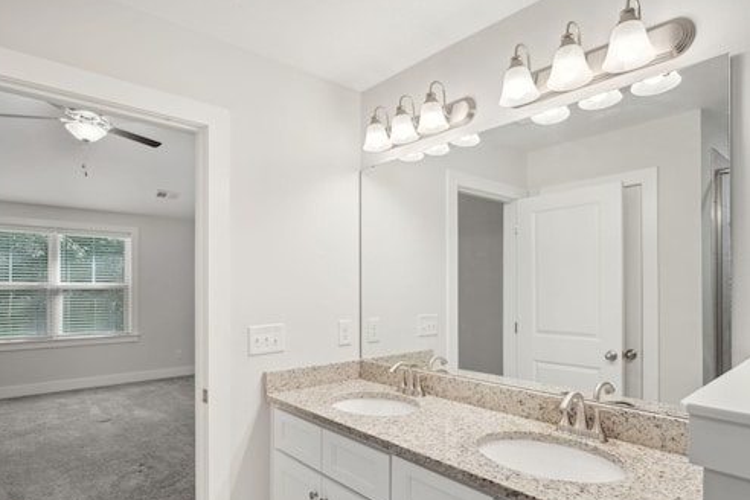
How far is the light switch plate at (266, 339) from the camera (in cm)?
202.2
